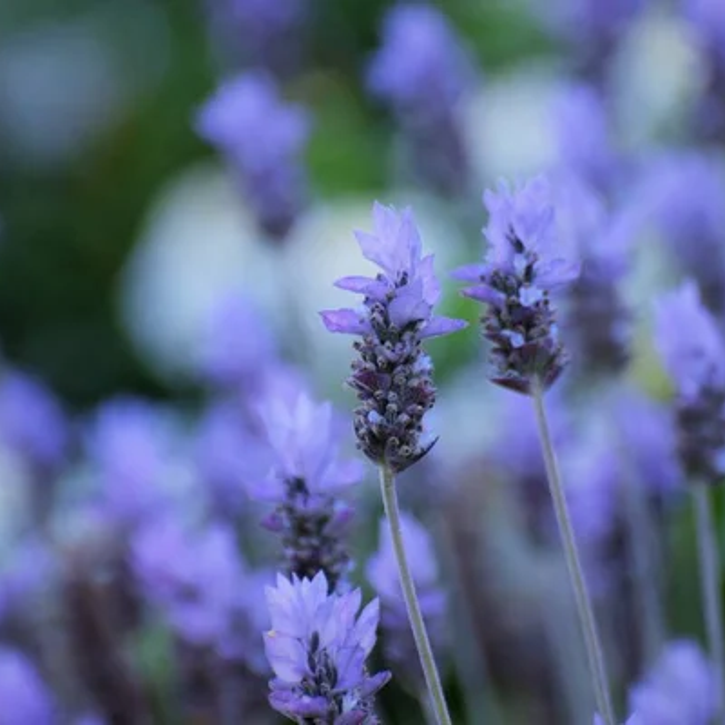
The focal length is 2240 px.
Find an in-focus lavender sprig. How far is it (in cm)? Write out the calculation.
Pixel: (392, 341)
Endpoints: (394, 209), (394, 472)
Apparent span = 472 - 209 = 263 px
True span ≈ 3.8 cm
Distance from the camera = focal length × true span / apparent span = 2240 × 3.8 / 263 = 32.4 cm
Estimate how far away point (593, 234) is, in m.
0.397
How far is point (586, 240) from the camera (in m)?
0.396
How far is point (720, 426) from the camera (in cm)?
37.4
